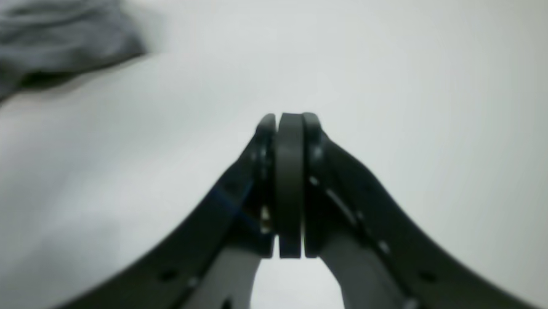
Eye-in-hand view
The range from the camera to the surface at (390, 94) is 32.8 cm.
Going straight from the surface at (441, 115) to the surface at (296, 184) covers 28.0 cm.
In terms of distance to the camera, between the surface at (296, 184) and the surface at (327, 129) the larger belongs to the surface at (327, 129).
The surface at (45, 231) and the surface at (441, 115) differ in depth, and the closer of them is the surface at (45, 231).
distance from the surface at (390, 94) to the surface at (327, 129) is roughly 8.0 cm
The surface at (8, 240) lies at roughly 26.1 cm from the camera.
